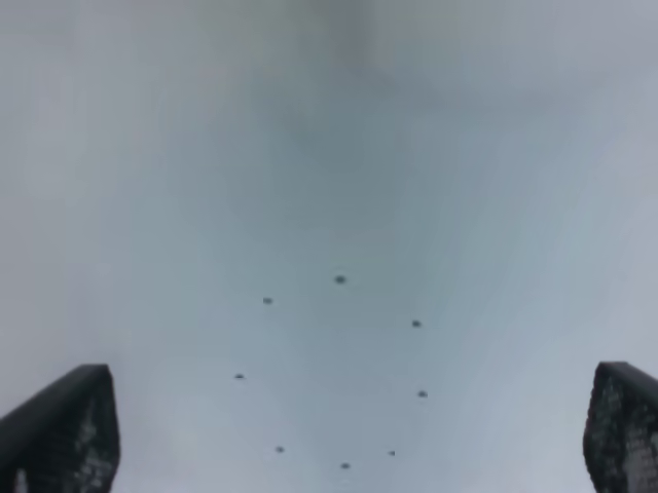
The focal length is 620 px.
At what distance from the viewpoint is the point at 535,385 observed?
9.73 inches

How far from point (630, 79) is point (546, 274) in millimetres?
76

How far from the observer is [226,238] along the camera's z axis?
0.240 m

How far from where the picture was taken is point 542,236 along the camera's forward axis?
23.6 centimetres

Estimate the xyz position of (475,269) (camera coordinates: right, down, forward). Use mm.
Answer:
(55, 8, 239)

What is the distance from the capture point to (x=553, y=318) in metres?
0.242

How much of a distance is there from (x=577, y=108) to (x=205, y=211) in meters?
0.142

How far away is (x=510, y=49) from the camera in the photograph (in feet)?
0.736

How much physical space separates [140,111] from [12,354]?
0.110 metres

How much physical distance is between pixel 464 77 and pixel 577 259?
0.080 meters

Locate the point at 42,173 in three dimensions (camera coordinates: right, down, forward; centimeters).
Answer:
(-10.8, -2.8, 23.7)

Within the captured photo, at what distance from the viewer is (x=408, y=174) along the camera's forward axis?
0.233 m

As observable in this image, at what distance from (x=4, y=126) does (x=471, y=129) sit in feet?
0.565

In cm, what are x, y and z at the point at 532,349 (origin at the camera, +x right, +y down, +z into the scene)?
(7.8, 4.0, 24.5)

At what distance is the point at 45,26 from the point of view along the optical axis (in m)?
0.227

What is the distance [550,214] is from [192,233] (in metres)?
0.135

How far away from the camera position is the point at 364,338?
0.805ft

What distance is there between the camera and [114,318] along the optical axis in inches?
9.72
